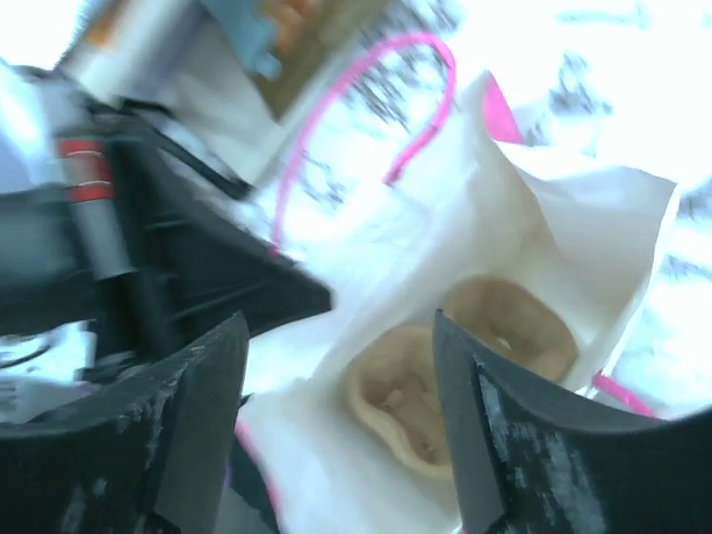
Depth check: which is nearer the camera, the point at (431,8) or the point at (292,272)? Answer in a sentence. From the camera's viewpoint, the closer of the point at (431,8) and the point at (292,272) is the point at (292,272).
What's the 3D distance the point at (292,272) to the point at (395,267)? Answer in a sentence. distance from the point at (292,272) to the point at (395,267) is roughly 6.0 centimetres
Estimate the camera's range to the point at (395,267). Answer in a sentence. Along the camera's viewing axis, the point at (395,267) is 24.8 centimetres out.
depth from camera for the point at (577,88)
Answer in a sentence. Relative to the camera, the point at (577,88) sits at a depth of 44.4 centimetres.
